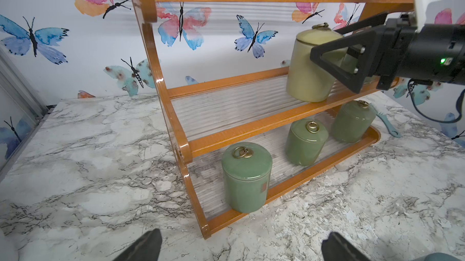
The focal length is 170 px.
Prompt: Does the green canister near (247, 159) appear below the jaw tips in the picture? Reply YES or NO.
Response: NO

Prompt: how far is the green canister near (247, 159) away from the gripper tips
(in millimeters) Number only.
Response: 166

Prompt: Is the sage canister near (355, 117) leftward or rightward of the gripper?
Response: right

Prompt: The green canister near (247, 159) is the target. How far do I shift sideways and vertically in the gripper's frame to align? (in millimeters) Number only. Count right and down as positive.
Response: [11, 53]

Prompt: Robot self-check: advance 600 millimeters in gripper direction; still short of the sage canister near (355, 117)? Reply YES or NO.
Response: NO

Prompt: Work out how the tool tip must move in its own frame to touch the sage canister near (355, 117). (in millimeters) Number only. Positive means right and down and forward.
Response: [255, 43, 301]

